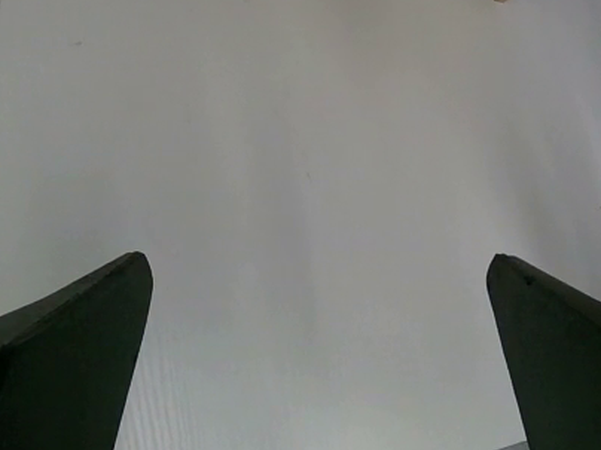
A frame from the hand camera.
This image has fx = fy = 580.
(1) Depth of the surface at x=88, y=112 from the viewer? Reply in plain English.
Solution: Its depth is about 35.1 centimetres.
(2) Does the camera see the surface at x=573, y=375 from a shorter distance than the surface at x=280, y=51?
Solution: Yes.
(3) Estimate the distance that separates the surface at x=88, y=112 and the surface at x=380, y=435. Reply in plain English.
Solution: Roughly 27.7 centimetres in a straight line.
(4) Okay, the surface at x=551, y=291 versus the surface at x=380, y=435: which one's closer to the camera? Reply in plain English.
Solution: Going with the surface at x=551, y=291.
